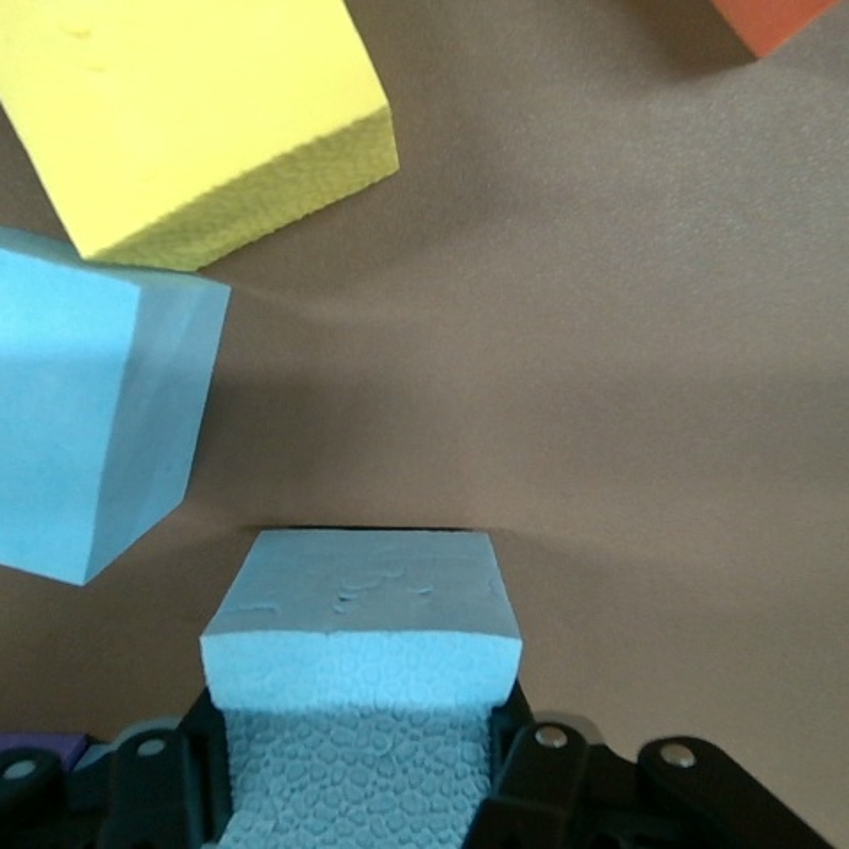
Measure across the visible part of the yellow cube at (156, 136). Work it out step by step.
Physical span ~ 6.6 cm
Edge pixels: (16, 136), (393, 136)
Span in the image = 393 - 16 = 377 px
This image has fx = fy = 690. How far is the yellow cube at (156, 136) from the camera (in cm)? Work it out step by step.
Distance from the camera = focal length * physical span / span in the image = 690 * 6.6 / 377 = 12.1 cm
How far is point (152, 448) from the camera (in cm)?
15.1
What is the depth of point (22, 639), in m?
0.197
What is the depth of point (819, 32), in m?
0.163
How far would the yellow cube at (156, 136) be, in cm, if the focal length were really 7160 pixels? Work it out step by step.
Distance from the camera = focal length * physical span / span in the image = 7160 * 6.6 / 377 = 125.3 cm
